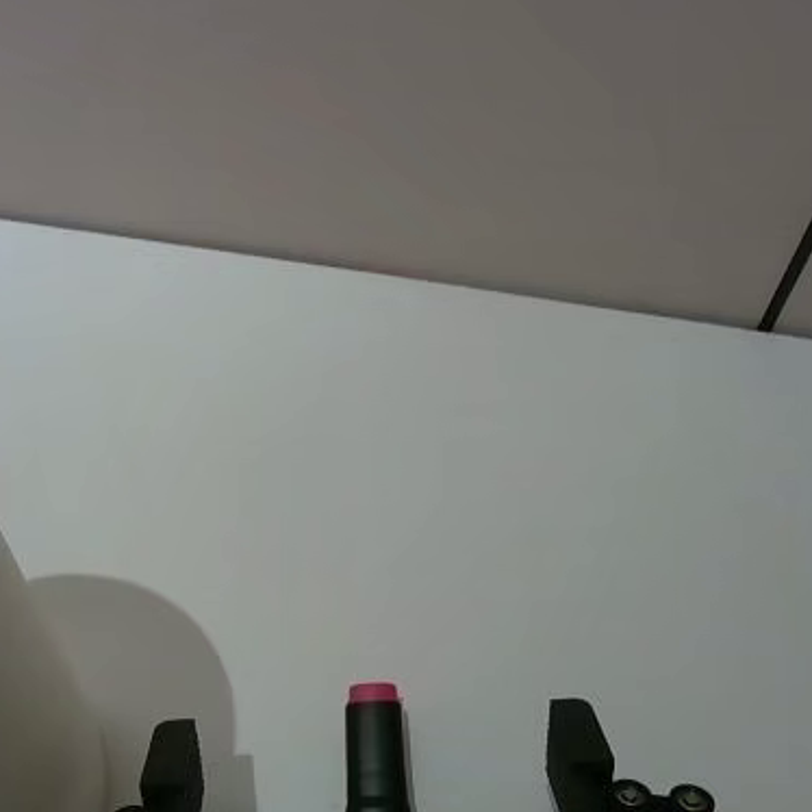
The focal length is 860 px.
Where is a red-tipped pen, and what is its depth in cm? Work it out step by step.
Pixel: (372, 745)
Edge pixels: (346, 799), (411, 796)
Size in the image = √((411 - 346)² + (799 - 796)²) = 65 px
True size ≈ 1.5 cm
Distance from the camera = focal length × true size / size in the image = 860 × 1.5 / 65 = 19.8 cm
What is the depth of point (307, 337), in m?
0.29
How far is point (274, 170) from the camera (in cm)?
27.6
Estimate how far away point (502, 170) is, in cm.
25.2
